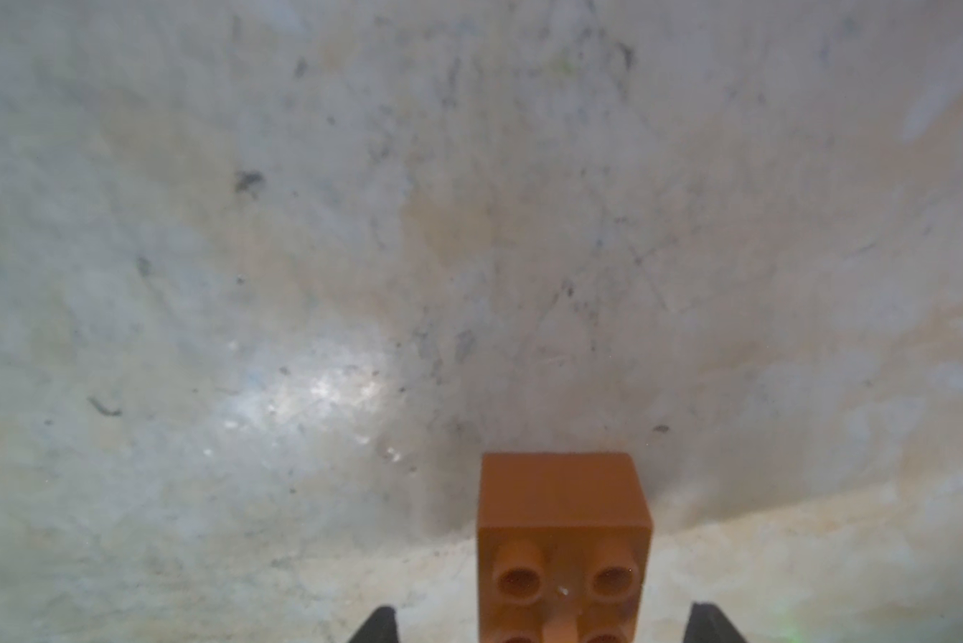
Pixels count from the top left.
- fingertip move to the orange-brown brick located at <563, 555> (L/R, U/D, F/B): right 0.2 centimeters, up 1.7 centimeters, back 0.1 centimeters
